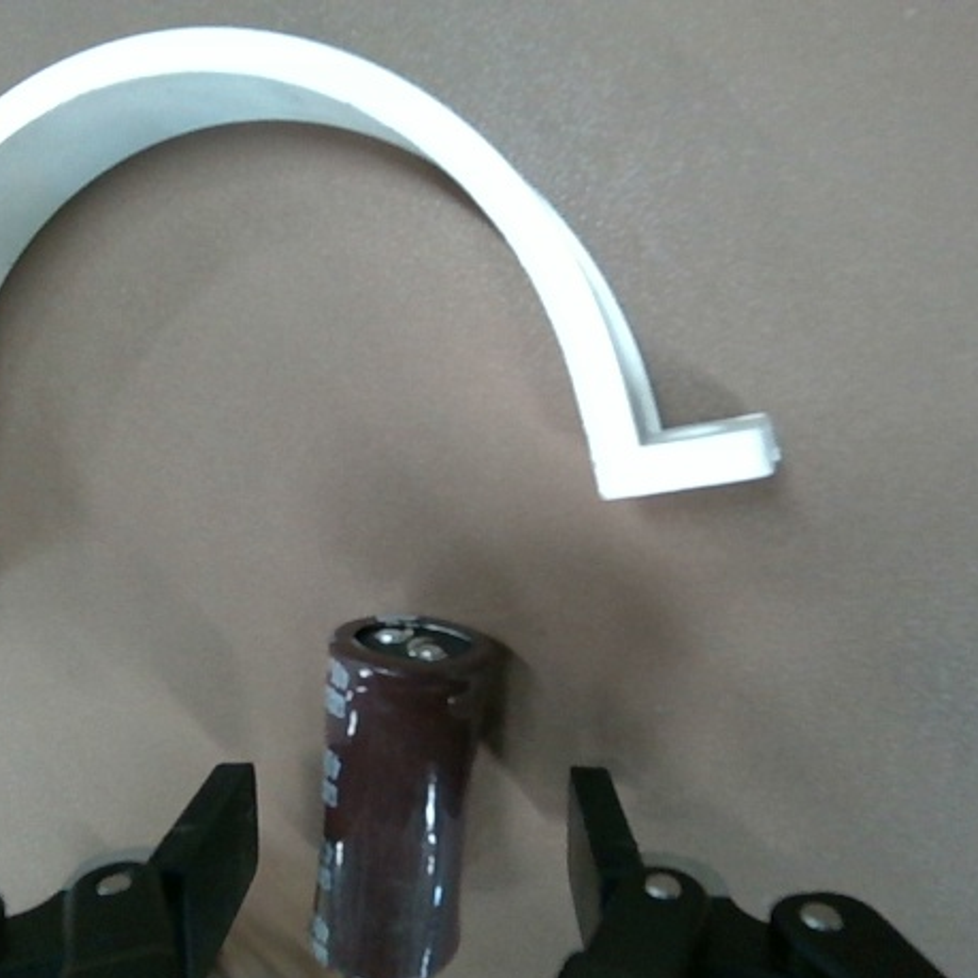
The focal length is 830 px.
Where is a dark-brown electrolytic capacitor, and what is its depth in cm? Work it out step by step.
Pixel: (408, 682)
Edge pixels: (322, 789), (465, 812)
Size in pixels = √((465 - 322)² + (812 - 789)²) = 145 px
Actual size ≈ 2.6 cm
Distance from the camera = focal length × actual size / size in pixels = 830 × 2.6 / 145 = 14.9 cm
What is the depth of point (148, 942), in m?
0.10
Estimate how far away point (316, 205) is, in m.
0.16
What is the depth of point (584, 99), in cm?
14.2
